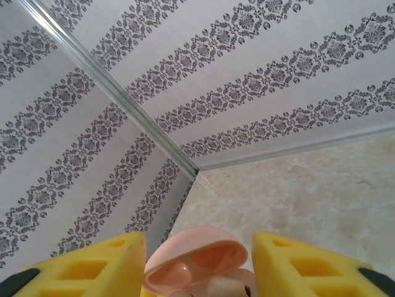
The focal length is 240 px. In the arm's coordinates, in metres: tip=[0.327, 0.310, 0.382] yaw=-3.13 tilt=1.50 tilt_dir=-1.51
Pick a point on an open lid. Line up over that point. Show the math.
Open lid: at (197, 254)
Going straight down, the gripper lands at: (205, 247)
Gap right in the image ≈ -0.006 m
Gap up in the image ≈ 0.002 m
Image right, in the arm's axes = (cos(yaw), sin(yaw)) = (cos(-3.13), sin(-3.13)) = (-1.000, -0.012)
Image up, in the arm's axes = (-sin(yaw), cos(yaw)) = (0.012, -1.000)
Move = gap right · image right + gap up · image up = -0.006 · (-1.000, -0.012) + 0.002 · (0.012, -1.000) = (0.006, -0.002) m
Target = tip + move = (0.327, 0.310) + (0.006, -0.002) = (0.333, 0.308) m
Distance to move = √(0.006² + (-0.002)²) = 0.006 m
Lined up already (within 0.02 m)? 0.006 < 0.02, so yes
